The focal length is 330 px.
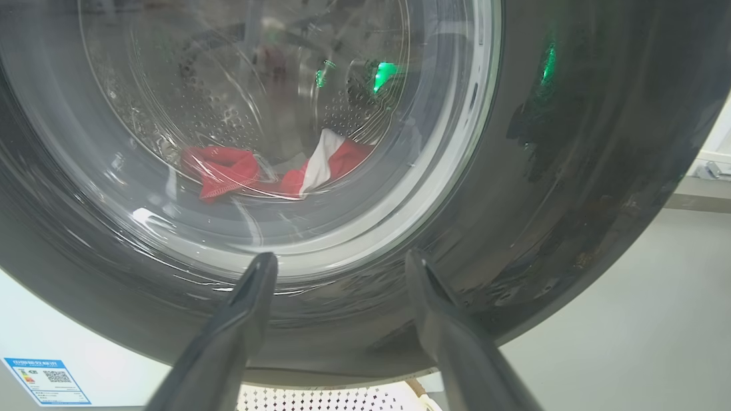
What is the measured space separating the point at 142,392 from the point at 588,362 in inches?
32.05

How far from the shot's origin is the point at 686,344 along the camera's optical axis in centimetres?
75.3

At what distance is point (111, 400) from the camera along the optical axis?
39.5cm

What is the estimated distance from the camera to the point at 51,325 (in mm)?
312

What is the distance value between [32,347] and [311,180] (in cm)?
38.2

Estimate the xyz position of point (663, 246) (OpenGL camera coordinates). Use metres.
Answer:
(1.037, -0.141, -1.148)

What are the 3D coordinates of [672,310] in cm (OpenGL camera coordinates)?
(81.5, -27.9, -85.7)

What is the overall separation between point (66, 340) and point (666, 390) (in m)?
1.02

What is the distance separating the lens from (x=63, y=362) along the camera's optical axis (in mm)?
344

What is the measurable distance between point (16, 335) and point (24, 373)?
8.2 cm

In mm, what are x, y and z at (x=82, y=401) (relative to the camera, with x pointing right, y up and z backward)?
(-393, -272, -388)

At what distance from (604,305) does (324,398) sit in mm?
778

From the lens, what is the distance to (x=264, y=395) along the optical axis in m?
0.40

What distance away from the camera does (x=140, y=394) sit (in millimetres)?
397

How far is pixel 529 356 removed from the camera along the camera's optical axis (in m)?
0.66

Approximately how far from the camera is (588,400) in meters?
0.58

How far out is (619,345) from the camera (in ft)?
2.37
